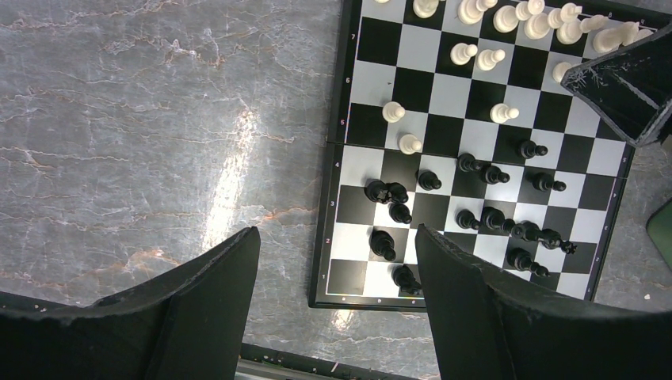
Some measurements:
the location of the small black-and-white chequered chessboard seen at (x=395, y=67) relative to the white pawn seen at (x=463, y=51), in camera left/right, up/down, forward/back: 49 mm left, 10 mm down and 8 mm forward
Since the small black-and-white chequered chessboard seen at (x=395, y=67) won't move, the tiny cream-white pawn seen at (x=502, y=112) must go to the left in the image to meet it.
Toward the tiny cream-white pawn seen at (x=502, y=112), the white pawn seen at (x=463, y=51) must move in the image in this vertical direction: down.
